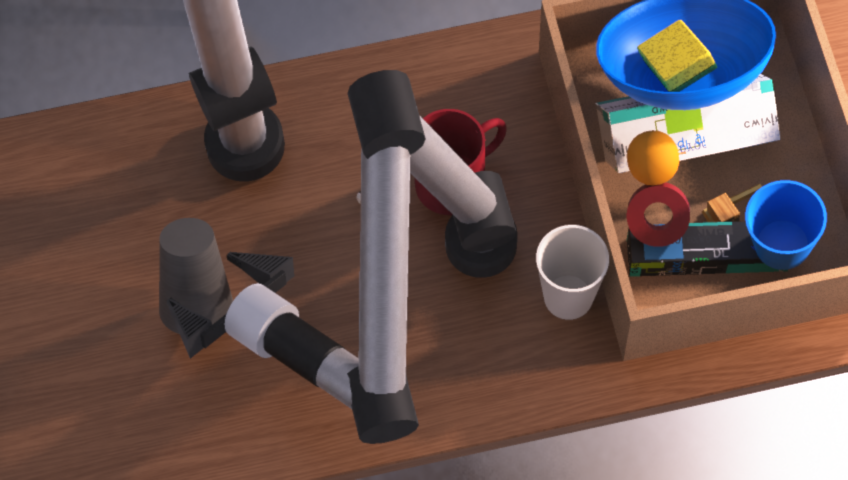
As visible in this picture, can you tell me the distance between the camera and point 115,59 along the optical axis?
10.641ft

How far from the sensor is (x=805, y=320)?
7.567 feet

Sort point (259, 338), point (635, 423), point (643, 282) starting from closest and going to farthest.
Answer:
point (259, 338) → point (643, 282) → point (635, 423)

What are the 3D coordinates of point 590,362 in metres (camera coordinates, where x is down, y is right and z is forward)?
(0.136, 0.184, 2.298)

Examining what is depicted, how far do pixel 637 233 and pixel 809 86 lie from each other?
11.50 inches

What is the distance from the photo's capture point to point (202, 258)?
2.204 meters

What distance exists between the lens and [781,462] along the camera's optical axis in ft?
9.691

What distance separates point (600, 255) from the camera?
7.395 ft

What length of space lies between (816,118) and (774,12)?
0.502 feet

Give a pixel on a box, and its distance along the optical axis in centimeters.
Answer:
[698, 252], 230.3 centimeters

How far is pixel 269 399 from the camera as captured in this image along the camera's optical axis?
2.289 metres

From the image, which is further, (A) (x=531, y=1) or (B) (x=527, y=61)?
(A) (x=531, y=1)

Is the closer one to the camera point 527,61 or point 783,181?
point 783,181

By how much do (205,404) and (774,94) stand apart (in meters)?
0.752

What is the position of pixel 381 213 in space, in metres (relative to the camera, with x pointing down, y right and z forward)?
(-0.026, -0.041, 2.026)

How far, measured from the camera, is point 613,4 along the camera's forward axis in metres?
2.372

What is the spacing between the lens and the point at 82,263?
2.361m

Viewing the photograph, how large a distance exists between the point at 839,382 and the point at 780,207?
0.782m
